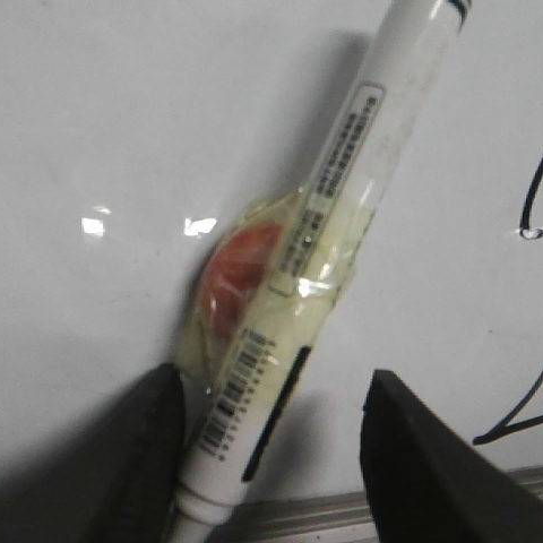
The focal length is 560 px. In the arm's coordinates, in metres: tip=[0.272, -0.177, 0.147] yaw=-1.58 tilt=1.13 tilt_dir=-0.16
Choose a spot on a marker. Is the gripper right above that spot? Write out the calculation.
Marker: at (309, 249)
Where the gripper would land: (273, 407)
Error right in the picture ≈ -0.005 m (measured parallel to the ground, though from here the point appears right of the landing spot)
Error up in the picture ≈ 0.013 m
Picture right, in the arm's axes = (cos(yaw), sin(yaw)) = (cos(-1.58), sin(-1.58)) = (-0.009, -1.000)
Picture up, in the arm's axes = (-sin(yaw), cos(yaw)) = (1.000, -0.009)
Move = error right * picture right + error up * picture up = -0.005 * (-0.009, -1.000) + 0.013 * (1.000, -0.009) = (0.013, 0.005) m
New position = tip + move = (0.272, -0.177) + (0.013, 0.005) = (0.285, -0.172) m
Distance to move = sqrt(0.013^2 + 0.005^2) = 0.014 m
Lined up (within 0.02 m)? 0.014 < 0.02, so yes
